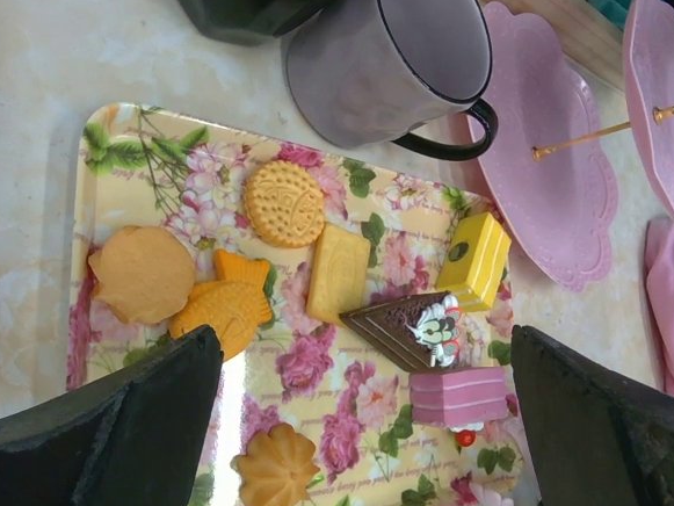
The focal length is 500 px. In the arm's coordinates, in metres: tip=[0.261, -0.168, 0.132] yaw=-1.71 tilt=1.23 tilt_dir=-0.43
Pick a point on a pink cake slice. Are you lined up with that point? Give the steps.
Pink cake slice: pixel (456, 396)
Going straight down, the gripper lands at: (208, 364)
Gap right in the picture ≈ 0.146 m
Gap up in the picture ≈ -0.014 m
Picture right, in the arm's axes = (cos(yaw), sin(yaw)) = (cos(-1.71), sin(-1.71)) = (-0.139, -0.990)
Picture up, in the arm's axes = (-sin(yaw), cos(yaw)) = (0.990, -0.139)
Move = gap right × picture right + gap up × picture up = 0.146 × (-0.139, -0.990) + (-0.014) × (0.990, -0.139) = (-0.034, -0.143) m
Goal = tip + move = (0.261, -0.168) + (-0.034, -0.143) = (0.227, -0.311) m
Length of the move = √((-0.034)² + (-0.143)²) = 0.147 m
Lined up (within 0.02 m)? 0.147 ≥ 0.02, so no
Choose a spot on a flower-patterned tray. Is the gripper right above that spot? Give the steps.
Flower-patterned tray: pixel (166, 164)
Going straight down, the gripper lands at: (208, 364)
Gap right in the picture ≈ -0.031 m
Gap up in the picture ≈ 0.092 m
Picture right, in the arm's axes = (cos(yaw), sin(yaw)) = (cos(-1.71), sin(-1.71)) = (-0.139, -0.990)
Picture up, in the arm's axes = (-sin(yaw), cos(yaw)) = (0.990, -0.139)
Move = gap right × picture right + gap up × picture up = -0.031 × (-0.139, -0.990) + 0.092 × (0.990, -0.139) = (0.095, 0.018) m
Goal = tip + move = (0.261, -0.168) + (0.095, 0.018) = (0.356, -0.150) m
Length of the move = √(0.095² + 0.018²) = 0.097 m
Lined up (within 0.02 m)? 0.097 ≥ 0.02, so no
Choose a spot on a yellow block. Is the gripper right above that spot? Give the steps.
Yellow block: pixel (470, 276)
Going straight down, the gripper lands at: (208, 364)
Gap right in the picture ≈ 0.162 m
Gap up in the picture ≈ 0.063 m
Picture right, in the arm's axes = (cos(yaw), sin(yaw)) = (cos(-1.71), sin(-1.71)) = (-0.139, -0.990)
Picture up, in the arm's axes = (-sin(yaw), cos(yaw)) = (0.990, -0.139)
Move = gap right × picture right + gap up × picture up = 0.162 × (-0.139, -0.990) + 0.063 × (0.990, -0.139) = (0.040, -0.169) m
Goal = tip + move = (0.261, -0.168) + (0.040, -0.169) = (0.301, -0.337) m
Length of the move = √(0.040² + (-0.169)²) = 0.174 m
Lined up (within 0.02 m)? 0.174 ≥ 0.02, so no
